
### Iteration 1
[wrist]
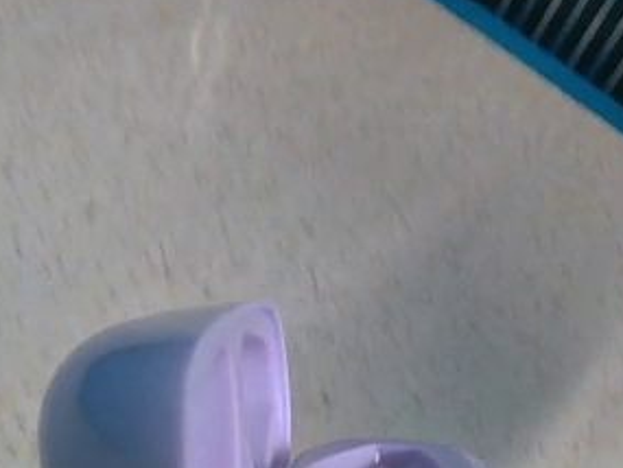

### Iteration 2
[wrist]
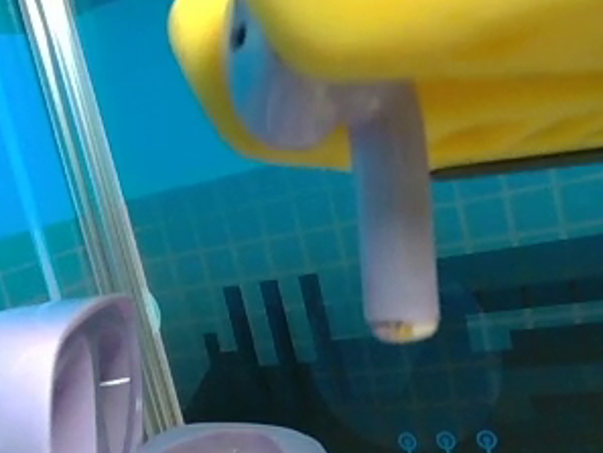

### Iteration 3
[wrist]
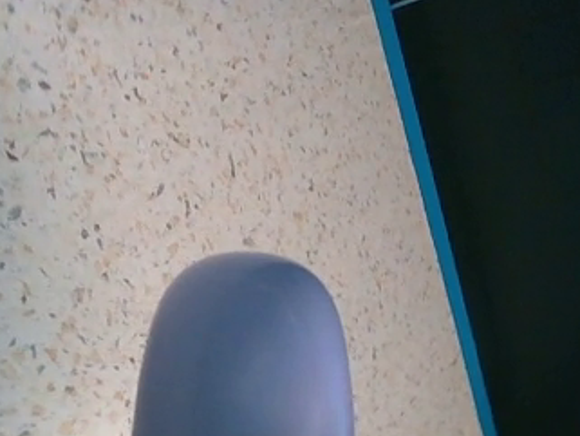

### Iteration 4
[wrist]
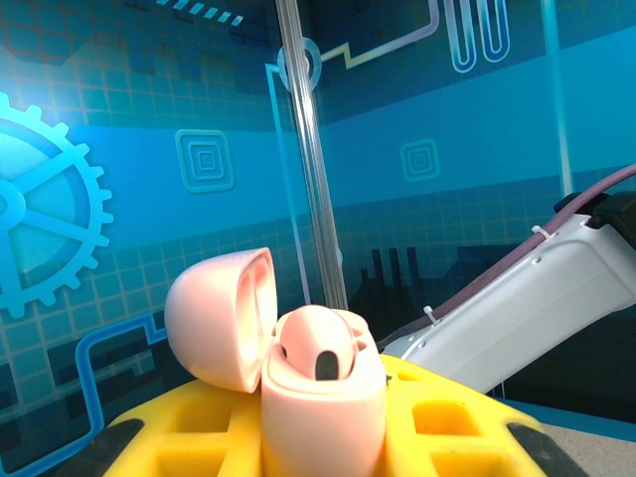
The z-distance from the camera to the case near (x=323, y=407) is 5.5 cm.
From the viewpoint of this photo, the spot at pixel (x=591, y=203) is 27.3 cm away.
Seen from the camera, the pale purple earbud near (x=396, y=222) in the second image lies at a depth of 6.3 cm.
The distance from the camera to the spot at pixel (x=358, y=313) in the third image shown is 29.9 cm.
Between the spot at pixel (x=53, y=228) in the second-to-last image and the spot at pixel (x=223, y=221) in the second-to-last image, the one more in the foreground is the spot at pixel (x=53, y=228) in the second-to-last image.
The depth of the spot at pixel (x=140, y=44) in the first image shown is 48.1 cm.
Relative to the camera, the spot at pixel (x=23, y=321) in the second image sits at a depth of 6.7 cm.
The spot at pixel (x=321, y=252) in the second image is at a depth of 73.6 cm.
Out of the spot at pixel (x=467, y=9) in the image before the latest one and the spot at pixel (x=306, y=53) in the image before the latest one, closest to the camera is the spot at pixel (x=306, y=53) in the image before the latest one.
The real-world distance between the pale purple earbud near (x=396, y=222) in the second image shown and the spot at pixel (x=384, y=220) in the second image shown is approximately 0.1 cm.
